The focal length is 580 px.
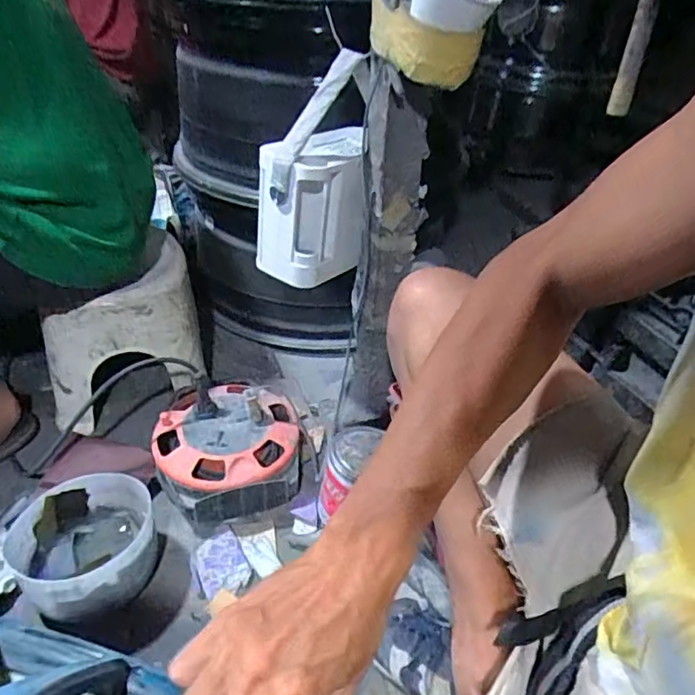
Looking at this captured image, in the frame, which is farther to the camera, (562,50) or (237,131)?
(562,50)

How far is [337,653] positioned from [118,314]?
0.630 m

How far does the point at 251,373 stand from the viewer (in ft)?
3.430

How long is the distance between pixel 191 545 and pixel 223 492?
0.082m

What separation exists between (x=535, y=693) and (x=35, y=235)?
68.1cm

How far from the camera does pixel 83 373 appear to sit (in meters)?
0.842

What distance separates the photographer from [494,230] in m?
1.601

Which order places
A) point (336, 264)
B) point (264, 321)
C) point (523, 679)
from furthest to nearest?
point (264, 321), point (336, 264), point (523, 679)

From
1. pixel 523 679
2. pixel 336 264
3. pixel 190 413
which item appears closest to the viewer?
pixel 523 679

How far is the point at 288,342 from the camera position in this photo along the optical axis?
1085mm

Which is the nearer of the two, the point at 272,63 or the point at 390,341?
the point at 390,341

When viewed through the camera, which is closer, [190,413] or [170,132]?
[190,413]

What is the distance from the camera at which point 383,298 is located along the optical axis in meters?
0.772

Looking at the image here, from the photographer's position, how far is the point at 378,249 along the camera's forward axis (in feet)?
2.383

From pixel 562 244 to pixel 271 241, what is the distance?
1.362 feet

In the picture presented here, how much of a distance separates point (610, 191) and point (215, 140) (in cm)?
71.2

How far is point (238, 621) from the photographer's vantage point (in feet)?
1.039

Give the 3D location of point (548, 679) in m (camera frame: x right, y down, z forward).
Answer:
(0.142, 0.235, 0.408)

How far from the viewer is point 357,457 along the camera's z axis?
0.732 metres

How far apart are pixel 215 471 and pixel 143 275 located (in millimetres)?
296

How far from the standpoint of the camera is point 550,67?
1482 millimetres

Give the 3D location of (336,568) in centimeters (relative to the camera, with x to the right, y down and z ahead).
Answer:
(-0.7, 12.9, 33.7)

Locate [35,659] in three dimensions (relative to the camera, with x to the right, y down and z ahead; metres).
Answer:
(-0.284, 0.284, 0.527)
